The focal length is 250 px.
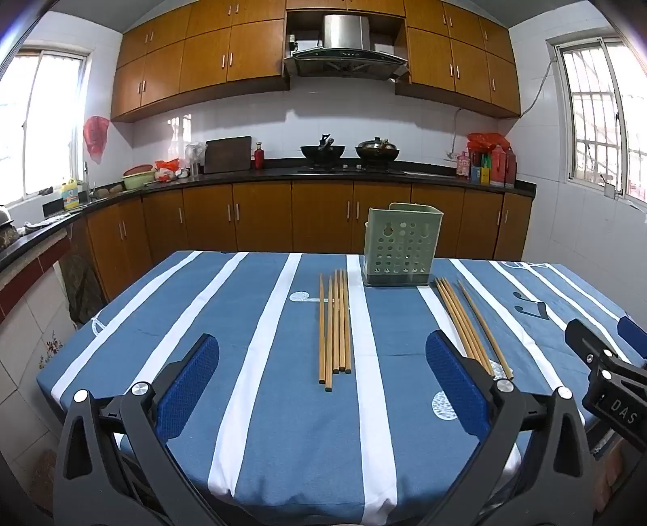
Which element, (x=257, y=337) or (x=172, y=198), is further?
(x=172, y=198)

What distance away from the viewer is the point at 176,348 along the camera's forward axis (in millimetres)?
273

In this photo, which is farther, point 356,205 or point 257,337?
point 356,205

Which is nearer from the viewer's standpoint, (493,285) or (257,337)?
(257,337)

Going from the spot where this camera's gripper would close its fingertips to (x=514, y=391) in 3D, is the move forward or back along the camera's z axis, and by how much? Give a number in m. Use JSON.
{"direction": "back", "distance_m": 0.076}

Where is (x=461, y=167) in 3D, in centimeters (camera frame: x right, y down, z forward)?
(122.6, -83.3, 183.5)

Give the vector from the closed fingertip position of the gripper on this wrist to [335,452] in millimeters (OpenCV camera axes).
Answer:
(11, 127, 37)

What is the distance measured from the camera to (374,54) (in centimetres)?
120.5

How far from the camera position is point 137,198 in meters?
1.386

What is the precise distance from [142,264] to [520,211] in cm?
294.2

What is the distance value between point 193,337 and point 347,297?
24.6 cm

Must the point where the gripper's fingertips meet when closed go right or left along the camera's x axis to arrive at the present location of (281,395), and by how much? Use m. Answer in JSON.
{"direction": "left", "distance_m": 0.042}

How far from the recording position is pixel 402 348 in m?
0.293

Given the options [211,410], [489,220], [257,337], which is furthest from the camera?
[489,220]

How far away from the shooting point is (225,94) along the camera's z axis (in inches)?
62.91

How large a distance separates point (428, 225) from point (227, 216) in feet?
4.566

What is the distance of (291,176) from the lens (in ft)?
4.708

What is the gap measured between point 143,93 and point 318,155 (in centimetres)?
161.0

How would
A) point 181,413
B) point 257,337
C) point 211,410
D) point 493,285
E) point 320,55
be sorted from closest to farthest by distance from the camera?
point 181,413
point 211,410
point 257,337
point 493,285
point 320,55

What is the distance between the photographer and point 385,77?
5.176 feet

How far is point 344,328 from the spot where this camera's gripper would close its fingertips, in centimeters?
20.7

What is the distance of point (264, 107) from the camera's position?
1.733 meters

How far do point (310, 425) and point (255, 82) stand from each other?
6.428 ft

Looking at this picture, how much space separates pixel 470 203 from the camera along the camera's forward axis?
4.907 ft

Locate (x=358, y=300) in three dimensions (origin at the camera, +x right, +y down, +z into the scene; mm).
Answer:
(59, 62, 405)

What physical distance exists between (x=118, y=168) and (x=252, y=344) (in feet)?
8.064

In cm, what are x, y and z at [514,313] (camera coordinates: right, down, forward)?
(34.5, 9.1, 34.2)
